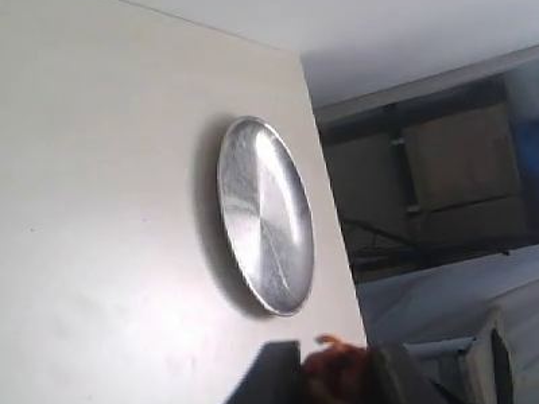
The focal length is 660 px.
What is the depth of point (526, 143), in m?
3.48
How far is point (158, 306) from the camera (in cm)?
48.5
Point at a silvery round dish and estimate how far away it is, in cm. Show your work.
Position in the image: (260, 189)
Endpoints: (242, 119), (290, 312)
Apparent size = √((290 − 242)² + (312 − 119)²) = 199 px
True size ≈ 20.1 cm
Distance = focal length × true size ÷ apparent size = 660 × 20.1 ÷ 199 = 66.7 cm
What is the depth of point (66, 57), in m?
0.45
